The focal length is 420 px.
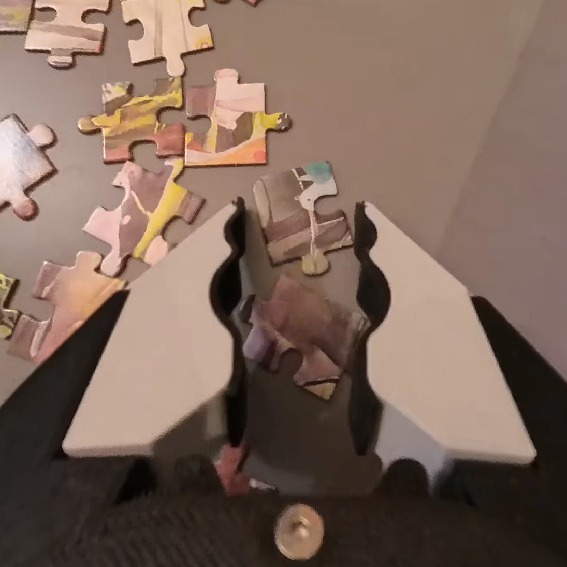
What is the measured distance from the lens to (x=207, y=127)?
16.2cm

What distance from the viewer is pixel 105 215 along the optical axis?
6.20 inches

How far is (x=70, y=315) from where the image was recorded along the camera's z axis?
153mm

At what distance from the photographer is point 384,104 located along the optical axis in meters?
0.158

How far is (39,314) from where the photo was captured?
15.4 cm

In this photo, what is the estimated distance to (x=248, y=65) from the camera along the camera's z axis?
164 millimetres

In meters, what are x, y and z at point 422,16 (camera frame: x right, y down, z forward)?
(0.059, -0.113, 0.163)

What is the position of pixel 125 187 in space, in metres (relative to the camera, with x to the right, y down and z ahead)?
(-0.059, -0.038, 0.158)

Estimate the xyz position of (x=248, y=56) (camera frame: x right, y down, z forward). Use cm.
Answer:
(-1.4, -9.5, 16.5)

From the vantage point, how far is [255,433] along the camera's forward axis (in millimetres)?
145

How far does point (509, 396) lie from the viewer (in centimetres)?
7.1

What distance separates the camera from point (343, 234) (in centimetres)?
15.2

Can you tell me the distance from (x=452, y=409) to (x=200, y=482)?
0.040 meters
